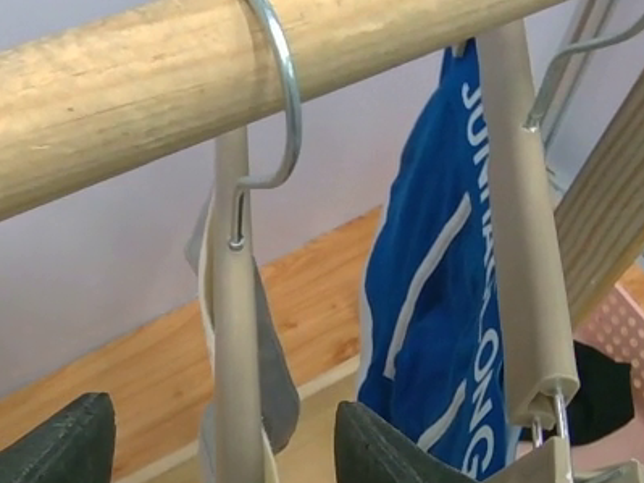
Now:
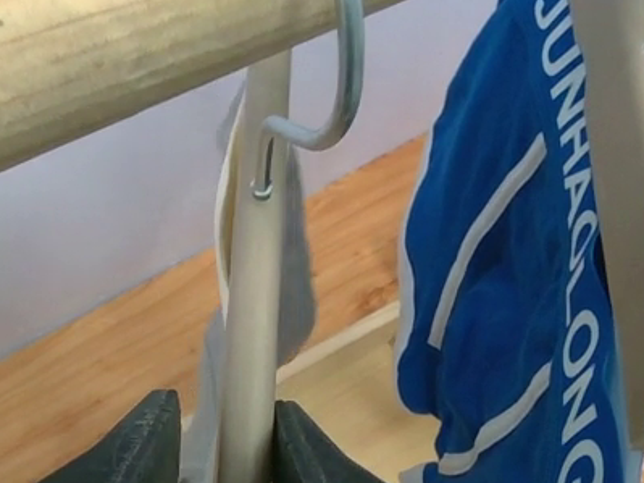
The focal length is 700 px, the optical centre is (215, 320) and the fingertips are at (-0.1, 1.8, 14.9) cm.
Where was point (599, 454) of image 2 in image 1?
[491, 435]
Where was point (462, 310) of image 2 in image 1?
[410, 344]
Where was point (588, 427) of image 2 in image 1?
[485, 416]
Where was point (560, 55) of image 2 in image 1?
[480, 129]
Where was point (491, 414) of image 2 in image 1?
[428, 424]
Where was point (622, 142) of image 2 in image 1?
[510, 199]
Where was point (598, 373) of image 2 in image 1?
[494, 375]
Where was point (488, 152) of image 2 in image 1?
[429, 208]
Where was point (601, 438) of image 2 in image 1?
[493, 423]
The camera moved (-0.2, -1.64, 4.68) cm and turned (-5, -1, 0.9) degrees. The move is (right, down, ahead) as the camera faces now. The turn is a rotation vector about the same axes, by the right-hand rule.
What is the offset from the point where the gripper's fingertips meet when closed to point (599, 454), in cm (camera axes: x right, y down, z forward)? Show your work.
Same point in image 1: (491, 435)
Lens distortion: small
With the camera's turn undone = (491, 435) rotated by (5, 1, -0.9) degrees = (504, 369)
Shift in x = 504 - 599 = -95 px
Pixels from centre = 504 - 215 = 289 px
Depth = (focal length * move right - pixels from centre * move ahead) / shift = (700 * (-0.2) - 289 * 4.68) / (-95) = (-140 - 1352.52) / (-95) = -1492.52 / (-95) = 15.7 cm
Right of the camera = (x - centre x) * depth / focal length = (599 - 215) * 15.7 / 700 = 8.6 cm
Down from the camera = (y - centre y) * depth / focal length = (454 - 320) * 15.7 / 700 = 3.0 cm
From the fingertips = (right, down, depth) - fingertips = (8.6, 3.0, 15.7) - (-0.1, 1.8, 14.9) = (8.7, 1.2, 0.8) cm
Would the fingertips close on that exact spot? no
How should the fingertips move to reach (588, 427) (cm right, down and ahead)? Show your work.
Same point in image 1: (485, 416)
Lens distortion: small
With the camera's turn undone = (485, 416) rotated by (5, 1, -0.9) degrees = (498, 350)
Shift in x = 498 - 588 = -90 px
Pixels from centre = 498 - 215 = 283 px
Depth = (focal length * move right - pixels from centre * move ahead) / shift = (700 * (-0.2) - 283 * 4.68) / (-90) = (-140 - 1324.44) / (-90) = -1464.44 / (-90) = 16.3 cm
Right of the camera = (x - centre x) * depth / focal length = (588 - 215) * 16.3 / 700 = 8.7 cm
Down from the camera = (y - centre y) * depth / focal length = (427 - 320) * 16.3 / 700 = 2.5 cm
From the fingertips = (right, down, depth) - fingertips = (8.7, 2.5, 16.3) - (-0.1, 1.8, 14.9) = (8.8, 0.7, 1.4) cm
Would the fingertips close on that exact spot? no
